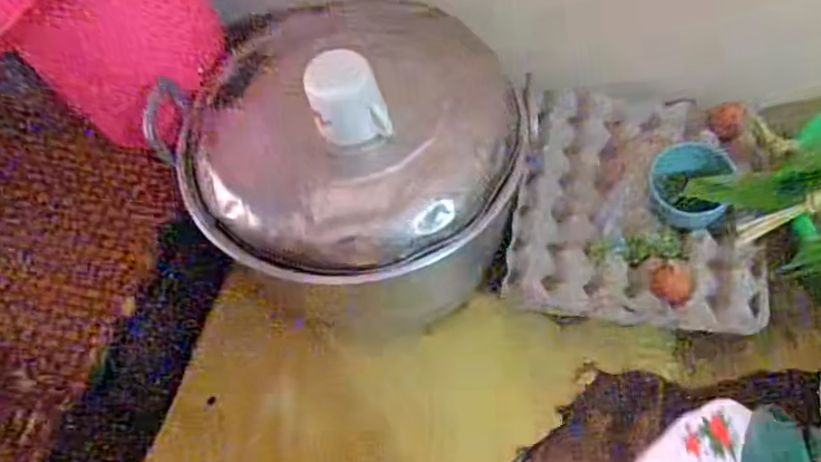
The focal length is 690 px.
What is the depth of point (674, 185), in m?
0.787
